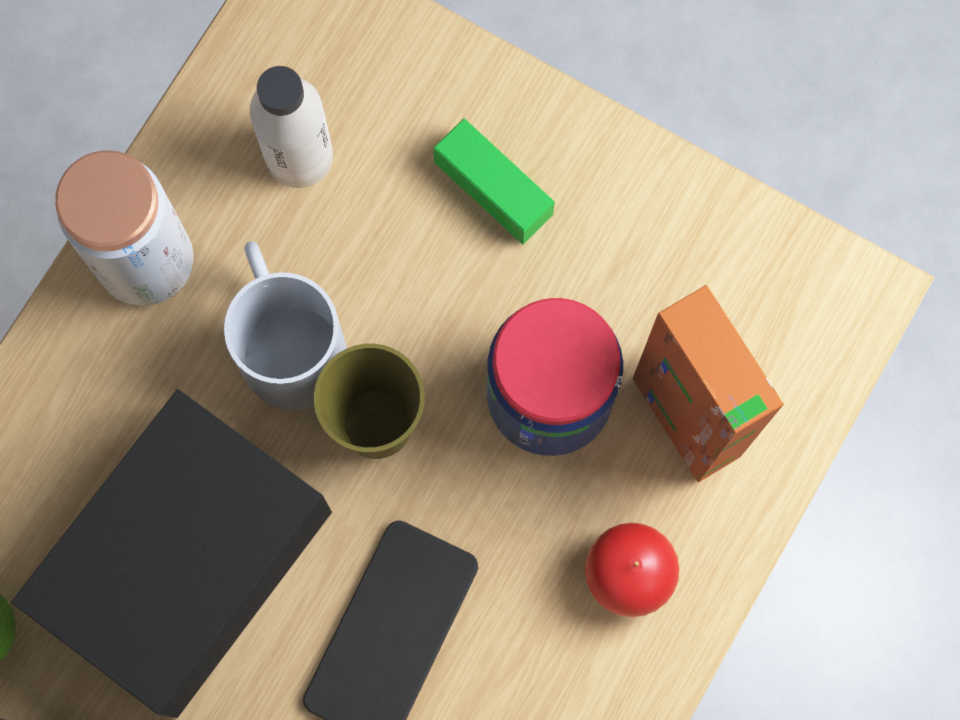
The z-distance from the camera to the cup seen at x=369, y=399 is one hundred thirty-two centimetres.
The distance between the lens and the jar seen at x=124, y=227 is one hundred twenty centimetres.
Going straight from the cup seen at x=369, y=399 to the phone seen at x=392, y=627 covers sixteen centimetres.
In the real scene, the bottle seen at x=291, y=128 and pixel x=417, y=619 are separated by thirty-four centimetres, point to point.
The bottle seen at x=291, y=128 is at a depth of one hundred twenty-six centimetres.
